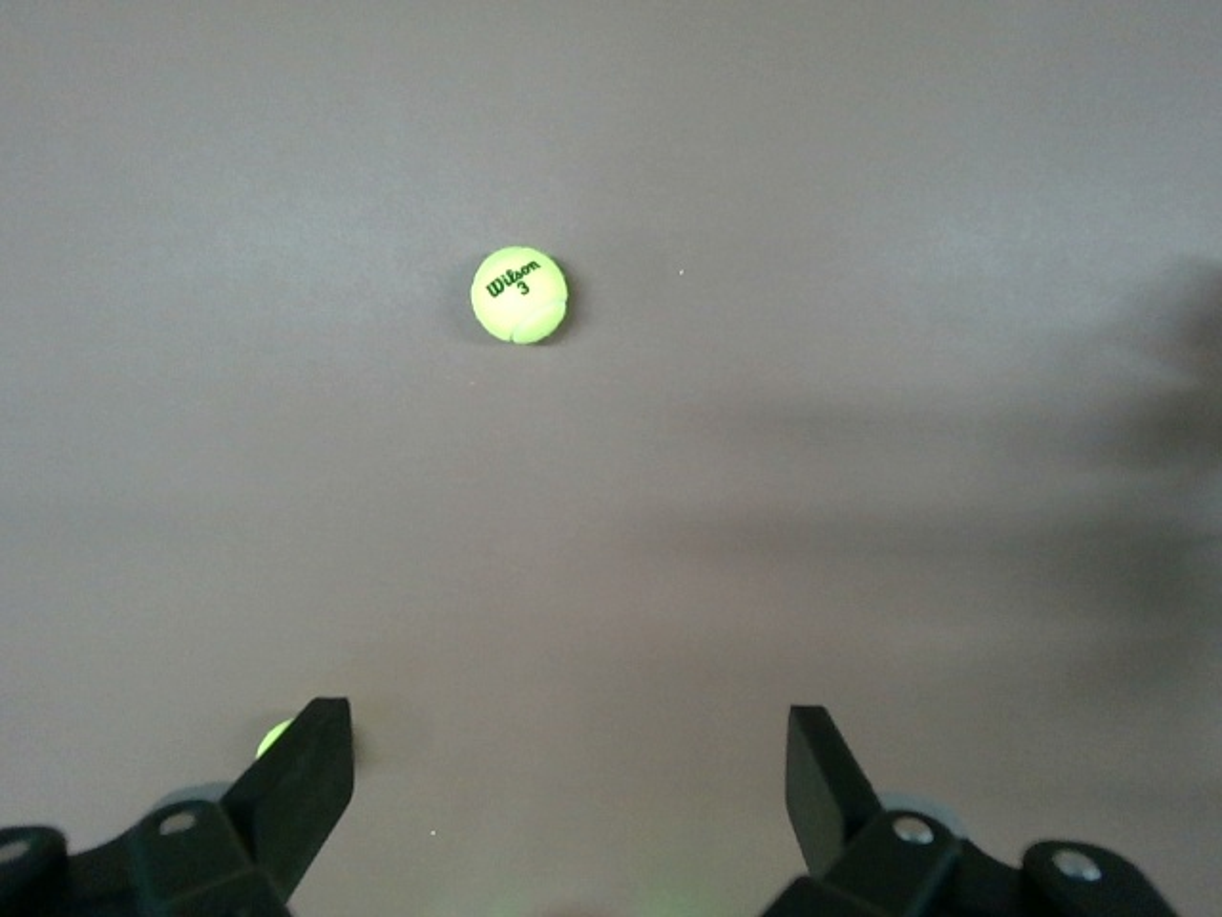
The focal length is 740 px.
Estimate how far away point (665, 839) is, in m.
0.663
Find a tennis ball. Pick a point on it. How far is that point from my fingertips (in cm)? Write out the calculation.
Where the fingertips would meet: pixel (570, 746), depth ≈ 16.4 cm
Tennis ball: pixel (520, 291), depth ≈ 51.2 cm
Ahead = object depth − fingertip depth = 51.2 − 16.4 = 34.8 cm
Right of the fingertips ≈ -5.7 cm
Down from the fingertips ≈ -18.3 cm
Straight-line distance = √(ahead² + right² + down²) = √(34.8² + (-5.7)² + (-18.3)²) = 39.7 cm
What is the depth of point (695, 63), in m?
0.543
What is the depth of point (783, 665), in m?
0.632
